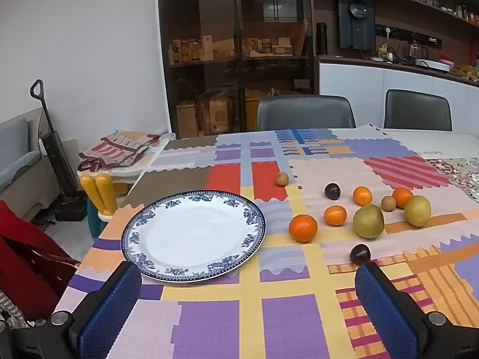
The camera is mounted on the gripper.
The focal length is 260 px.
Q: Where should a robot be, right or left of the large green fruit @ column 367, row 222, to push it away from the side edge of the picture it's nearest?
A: right
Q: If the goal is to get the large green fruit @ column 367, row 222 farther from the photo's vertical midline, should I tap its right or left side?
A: left
